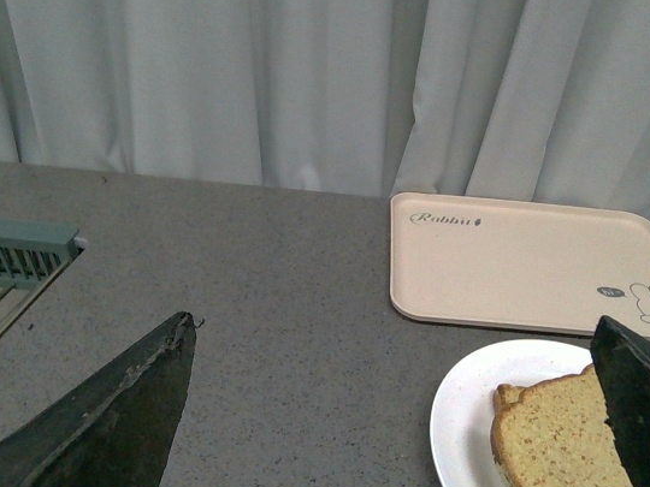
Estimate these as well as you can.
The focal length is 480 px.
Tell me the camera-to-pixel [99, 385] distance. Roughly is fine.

76 millimeters

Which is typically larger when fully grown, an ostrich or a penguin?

An ostrich is typically larger than a penguin.

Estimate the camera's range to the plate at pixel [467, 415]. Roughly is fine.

378 millimeters

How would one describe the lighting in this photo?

Soft and fairly even.

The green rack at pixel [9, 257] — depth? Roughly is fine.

616 millimeters

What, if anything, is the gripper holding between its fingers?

The gripper is holding nothing between its fingers.

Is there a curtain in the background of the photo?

Yes, there is.

